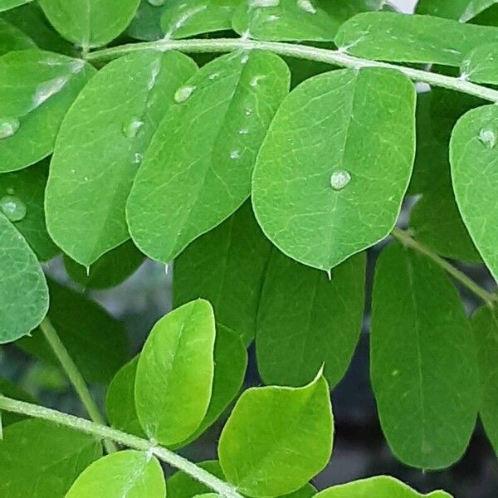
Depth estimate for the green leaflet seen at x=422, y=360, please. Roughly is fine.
7 in
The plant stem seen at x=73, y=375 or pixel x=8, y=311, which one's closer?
pixel x=8, y=311
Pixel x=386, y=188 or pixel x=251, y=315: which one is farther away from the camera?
pixel x=251, y=315
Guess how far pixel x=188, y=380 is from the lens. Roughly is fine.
6 in
